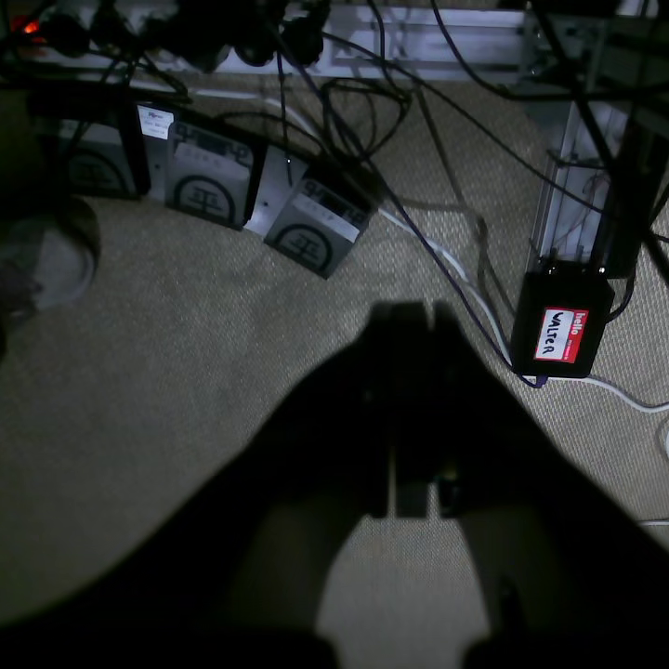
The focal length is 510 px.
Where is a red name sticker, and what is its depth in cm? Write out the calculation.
Position in the image: (561, 335)
Edge pixels: (555, 360), (567, 308)
Apparent size = sqrt((567 - 555)^2 + (360 - 308)^2) = 53 px
Physical size ≈ 6.7 cm
Depth = focal length * physical size / apparent size = 510 * 6.7 / 53 = 64.5 cm
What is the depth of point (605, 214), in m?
0.54
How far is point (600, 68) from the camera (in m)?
0.40
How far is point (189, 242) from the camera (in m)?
0.64
